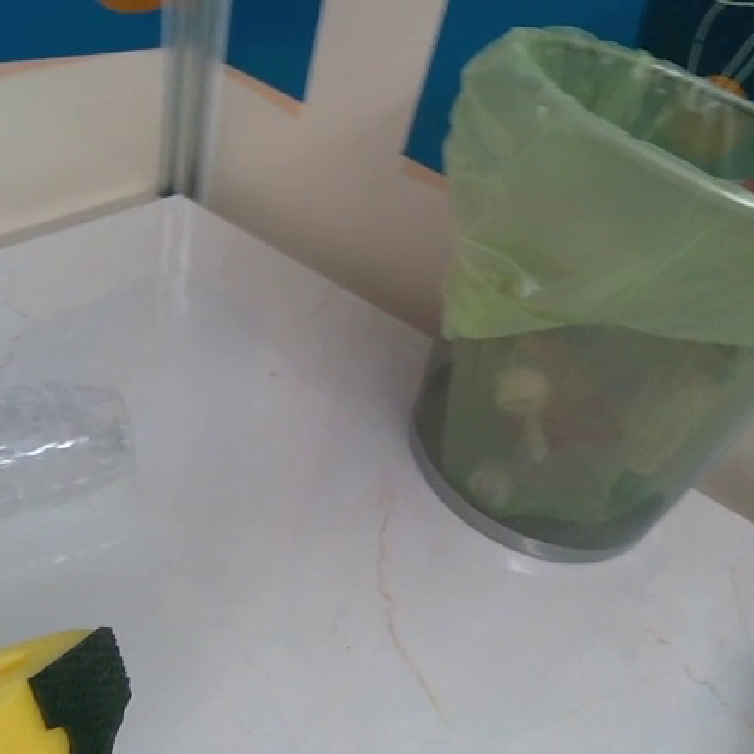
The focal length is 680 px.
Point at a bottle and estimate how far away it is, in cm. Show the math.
Location: (24, 447)
Endpoints: (0, 392), (14, 510)
Apparent span = √((14 − 0)² + (510 − 392)²) = 119 px
Real span ≈ 6.7 cm
Depth = focal length × real span / apparent span = 680 × 6.7 / 119 = 38.3 cm
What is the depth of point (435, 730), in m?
0.362
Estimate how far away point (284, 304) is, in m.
0.610
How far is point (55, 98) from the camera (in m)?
0.561
